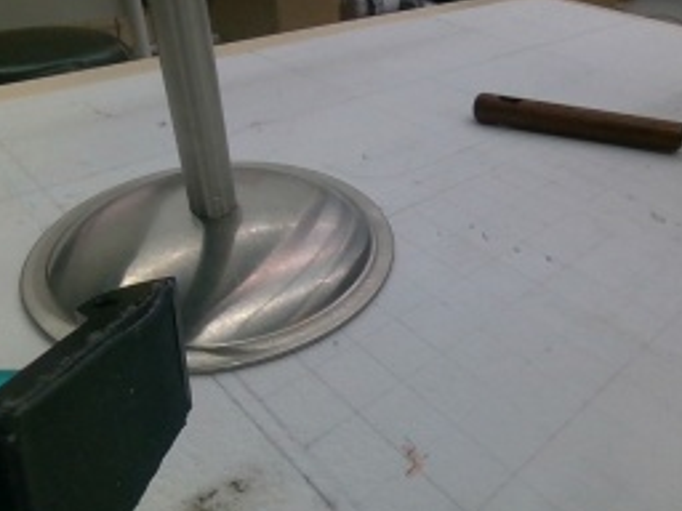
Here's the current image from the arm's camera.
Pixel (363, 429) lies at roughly 17.7 centimeters from the camera.
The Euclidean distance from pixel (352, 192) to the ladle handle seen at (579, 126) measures 16.9 centimeters.
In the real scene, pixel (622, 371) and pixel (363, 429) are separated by 9.5 centimeters, point to point.
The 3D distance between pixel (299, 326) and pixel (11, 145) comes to 23.6 centimeters.
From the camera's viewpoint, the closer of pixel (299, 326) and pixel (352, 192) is pixel (299, 326).
